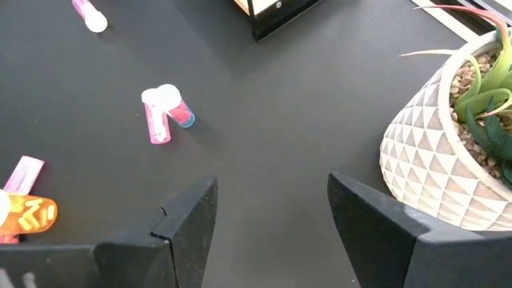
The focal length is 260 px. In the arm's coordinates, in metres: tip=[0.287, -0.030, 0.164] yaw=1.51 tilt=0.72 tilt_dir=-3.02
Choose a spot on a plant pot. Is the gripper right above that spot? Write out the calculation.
Plant pot: pixel (436, 179)
Going straight down, the gripper lands at: (290, 216)
Error right in the picture ≈ 0.104 m
Error up in the picture ≈ 0.017 m
Picture right, in the arm's axes = (cos(yaw), sin(yaw)) = (cos(1.51), sin(1.51)) = (0.061, 0.998)
Picture up, in the arm's axes = (-sin(yaw), cos(yaw)) = (-0.998, 0.061)
Move = error right × picture right + error up × picture up = 0.104 × (0.061, 0.998) + 0.017 × (-0.998, 0.061) = (-0.011, 0.105) m
New position = tip + move = (0.287, -0.030) + (-0.011, 0.105) = (0.276, 0.075) m
Length of the move = √((-0.011)² + 0.105²) = 0.106 m
Lined up (within 0.02 m)? 0.106 ≥ 0.02, so no
